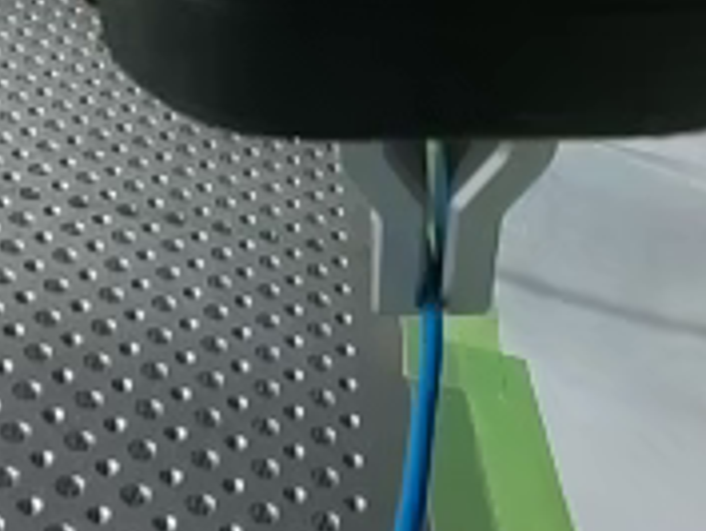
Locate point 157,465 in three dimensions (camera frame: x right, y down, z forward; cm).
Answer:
(-6.2, 6.3, 38.5)

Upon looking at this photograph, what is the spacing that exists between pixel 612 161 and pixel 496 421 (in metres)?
0.270

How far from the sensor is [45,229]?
476mm

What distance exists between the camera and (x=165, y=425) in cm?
40.1

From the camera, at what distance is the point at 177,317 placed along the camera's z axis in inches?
17.71

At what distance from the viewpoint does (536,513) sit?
40.9cm

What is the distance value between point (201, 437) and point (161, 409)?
0.018 metres

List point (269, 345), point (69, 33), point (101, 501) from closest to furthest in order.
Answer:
point (101, 501), point (269, 345), point (69, 33)

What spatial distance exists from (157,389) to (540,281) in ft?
0.654

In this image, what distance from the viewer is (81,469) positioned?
1.233ft

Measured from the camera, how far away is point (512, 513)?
40.6 cm

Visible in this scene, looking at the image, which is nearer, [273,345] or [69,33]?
[273,345]

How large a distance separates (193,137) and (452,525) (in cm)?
24.7

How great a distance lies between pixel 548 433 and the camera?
17.68 inches

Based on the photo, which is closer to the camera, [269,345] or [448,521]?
[448,521]

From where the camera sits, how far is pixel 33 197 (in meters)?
0.497

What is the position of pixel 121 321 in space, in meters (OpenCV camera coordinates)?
(-0.084, 0.020, 0.440)

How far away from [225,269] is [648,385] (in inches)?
7.01

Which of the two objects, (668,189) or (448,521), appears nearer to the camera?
(448,521)

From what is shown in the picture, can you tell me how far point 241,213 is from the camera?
1.707 feet

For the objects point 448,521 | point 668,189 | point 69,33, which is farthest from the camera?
point 668,189

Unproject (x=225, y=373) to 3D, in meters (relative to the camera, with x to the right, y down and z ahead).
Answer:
(-0.045, 0.038, 0.430)

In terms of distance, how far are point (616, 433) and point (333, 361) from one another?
0.364ft
